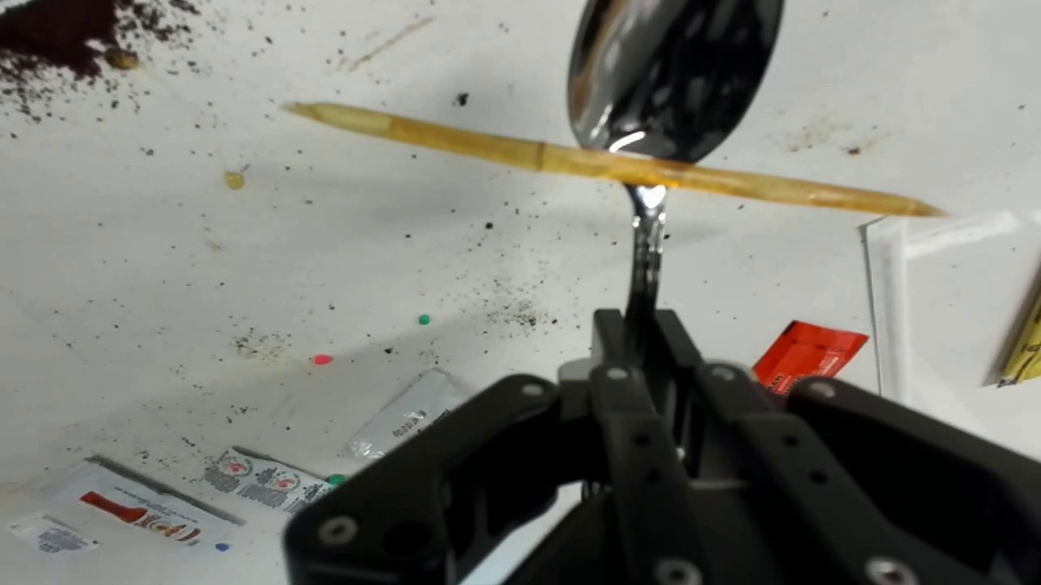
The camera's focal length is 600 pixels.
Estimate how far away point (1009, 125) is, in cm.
21.7
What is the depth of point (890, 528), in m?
0.076
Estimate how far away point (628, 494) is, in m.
0.084
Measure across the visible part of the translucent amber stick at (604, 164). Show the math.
Physical size ≈ 23.7 cm
Edges: (301, 116), (922, 216)
Size in pixels = √((922 − 301)² + (216 − 116)²) = 629 px
